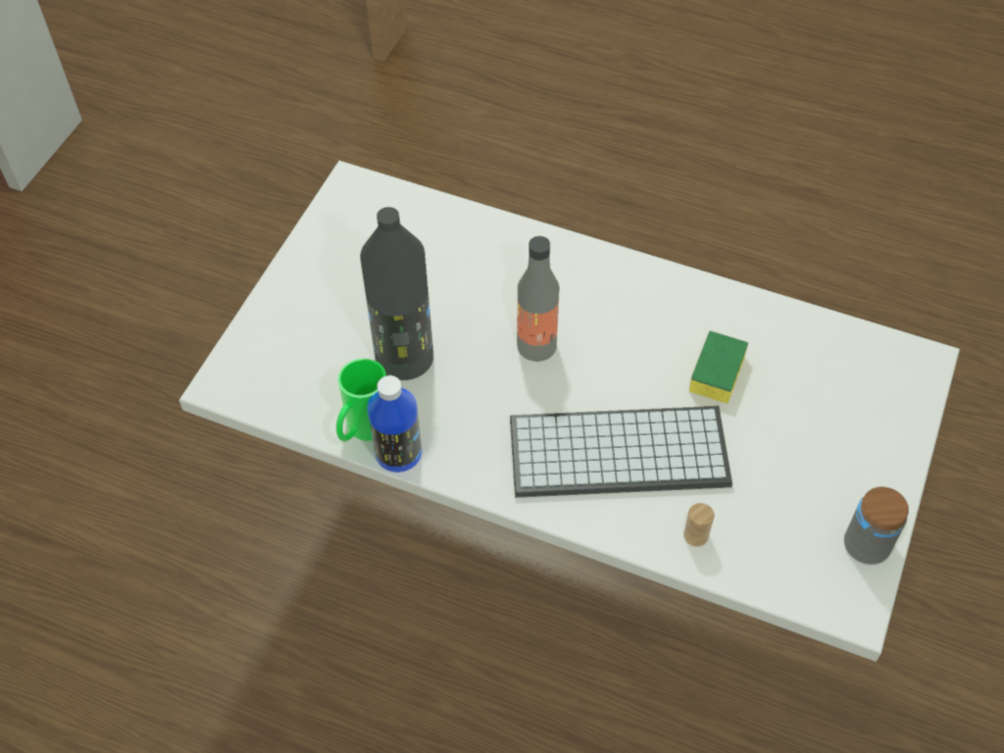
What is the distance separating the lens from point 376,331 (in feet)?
5.939

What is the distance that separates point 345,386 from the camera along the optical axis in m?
1.792

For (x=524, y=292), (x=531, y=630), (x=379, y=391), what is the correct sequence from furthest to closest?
1. (x=531, y=630)
2. (x=524, y=292)
3. (x=379, y=391)

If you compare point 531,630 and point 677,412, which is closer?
point 677,412

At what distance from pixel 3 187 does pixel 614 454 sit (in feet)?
6.500

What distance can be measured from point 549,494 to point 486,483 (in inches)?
3.52

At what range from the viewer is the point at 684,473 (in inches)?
69.91

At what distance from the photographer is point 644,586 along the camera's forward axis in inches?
98.25

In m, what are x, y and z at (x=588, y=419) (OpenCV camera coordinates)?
(0.123, 0.061, 1.824)

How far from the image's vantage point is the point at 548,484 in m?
1.767

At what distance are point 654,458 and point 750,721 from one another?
2.596 feet

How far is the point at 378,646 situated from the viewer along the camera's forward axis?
2.428 meters

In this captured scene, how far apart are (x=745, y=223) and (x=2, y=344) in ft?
5.633

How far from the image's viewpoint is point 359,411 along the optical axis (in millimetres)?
1763

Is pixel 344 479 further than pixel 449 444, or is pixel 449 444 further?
pixel 344 479

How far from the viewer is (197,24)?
3452mm

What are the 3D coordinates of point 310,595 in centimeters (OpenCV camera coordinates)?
(-37.2, 42.5, 249.0)
